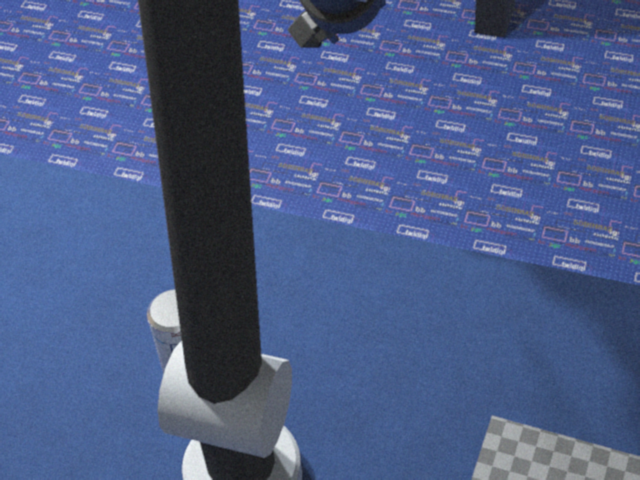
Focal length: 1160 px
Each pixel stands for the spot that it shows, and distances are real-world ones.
how far is it point (52, 235) to point (490, 65)
145.1 cm
Please report the distance between the lens and point (490, 65).
260.2 cm
Point (565, 356) and point (291, 476): distance?
32.7 cm
Compared with point (252, 452), is point (565, 356) farther from the camera?
yes
I'd like to know the distance between point (219, 462) and point (252, 452).
6.5 cm
whats closer to the camera point (52, 235) or point (165, 427)
point (165, 427)
Find the distance between point (219, 462) and the camera.
107.8 cm
I'm checking: point (291, 476) further than 66 cm from the camera?
yes
